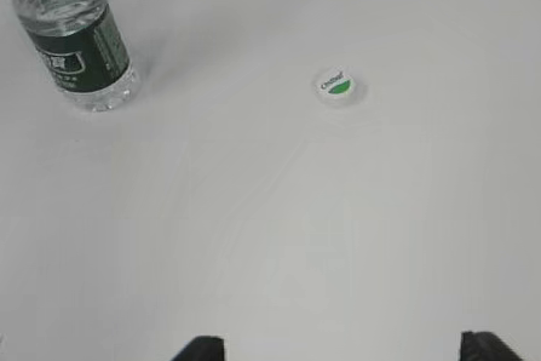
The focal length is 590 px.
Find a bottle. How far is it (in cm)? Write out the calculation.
Pixel: (76, 39)
Edges: (40, 56), (116, 24)
Size in pixels = √((116 - 40)² + (56 - 24)²) = 82 px
True size ≈ 5.5 cm
Distance = focal length × true size / size in pixels = 590 × 5.5 / 82 = 39.6 cm
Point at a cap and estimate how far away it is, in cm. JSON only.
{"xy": [338, 86], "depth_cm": 45.5}
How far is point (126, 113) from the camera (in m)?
0.45
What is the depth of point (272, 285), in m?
0.38
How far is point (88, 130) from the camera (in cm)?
44.3
